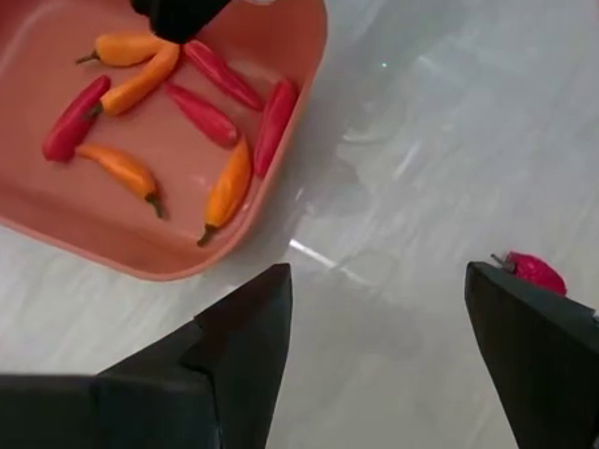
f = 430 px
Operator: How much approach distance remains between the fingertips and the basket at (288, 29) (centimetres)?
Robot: 13.6 cm
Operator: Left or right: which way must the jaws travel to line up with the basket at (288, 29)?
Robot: Left
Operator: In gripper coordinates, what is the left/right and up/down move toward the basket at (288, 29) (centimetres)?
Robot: Left: 3.5 cm / up: 6.8 cm
